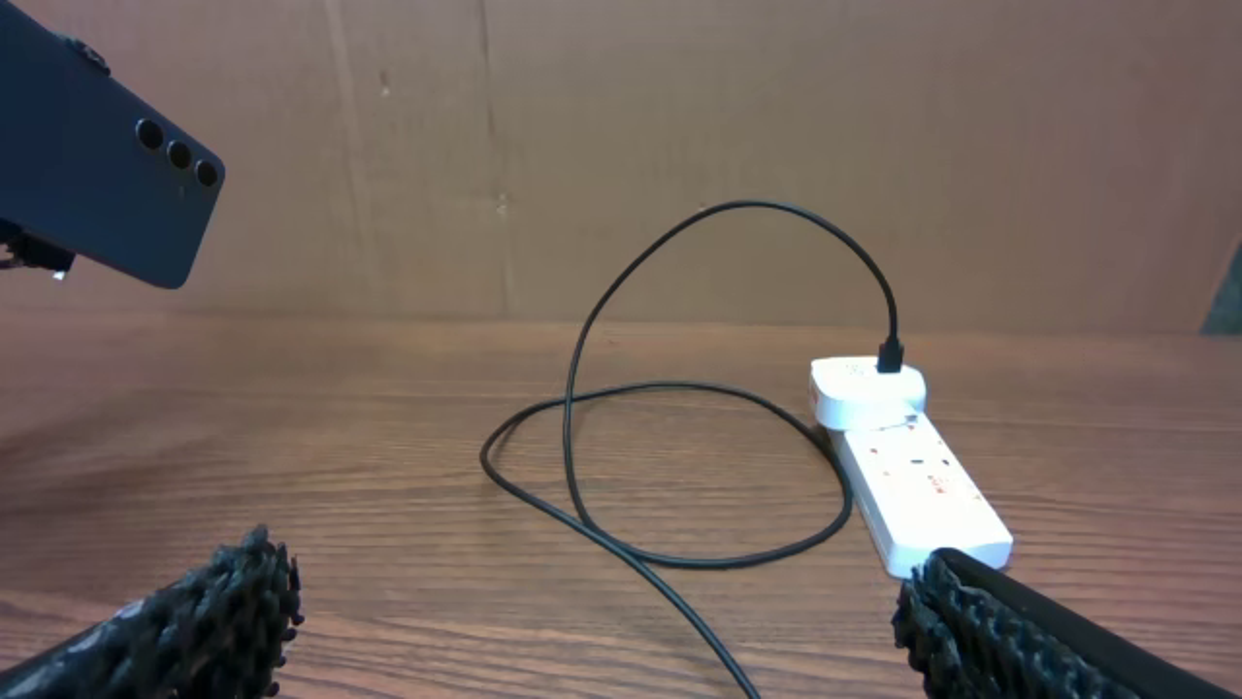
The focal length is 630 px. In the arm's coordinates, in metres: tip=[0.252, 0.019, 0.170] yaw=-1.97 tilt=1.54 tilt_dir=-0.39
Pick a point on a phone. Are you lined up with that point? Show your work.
Phone: pixel (101, 166)
Where the gripper would land if it went straight down: below the image
Gap right in the image: about -0.218 m
Gap up in the image: about 0.197 m
Image right, in the arm's axes = (cos(yaw), sin(yaw)) = (cos(-1.97), sin(-1.97)) = (-0.389, -0.921)
Image up, in the arm's axes = (-sin(yaw), cos(yaw)) = (0.921, -0.389)
Move = gap right * image right + gap up * image up = -0.218 * (-0.389, -0.921) + 0.197 * (0.921, -0.389) = (0.266, 0.124) m
New position = tip + move = (0.252, 0.019) + (0.266, 0.124) = (0.518, 0.143) m
Distance to move = sqrt(0.266^2 + 0.124^2) = 0.293 m
Lined up (within 0.02 m)? 0.293 >= 0.02, so no
